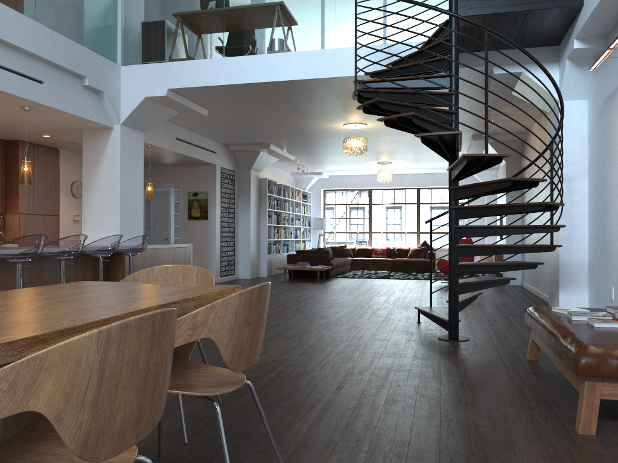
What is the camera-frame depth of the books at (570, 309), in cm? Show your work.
Opposite edges: (551, 310), (590, 310)
Real size parallel to the image plane ≈ 28.5 cm
Size in pixels = 590 − 551 = 39 px
Focal length ≈ 540 px
Depth = focal length × real size / size in pixels = 540 × 28.5 / 39 = 394.6 cm
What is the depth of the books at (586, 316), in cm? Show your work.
Opposite edges: (567, 315), (612, 315)
Real size parallel to the image plane ≈ 30.3 cm
Size in pixels = 612 − 567 = 45 px
Depth = focal length × real size / size in pixels = 540 × 30.3 / 45 = 363.6 cm
